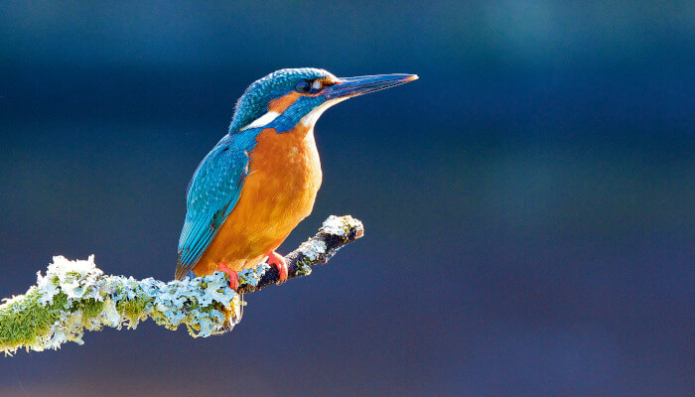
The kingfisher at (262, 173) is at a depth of 14.6 in.
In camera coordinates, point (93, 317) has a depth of 13.5 in.
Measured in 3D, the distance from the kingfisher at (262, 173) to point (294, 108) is 1.2 in.
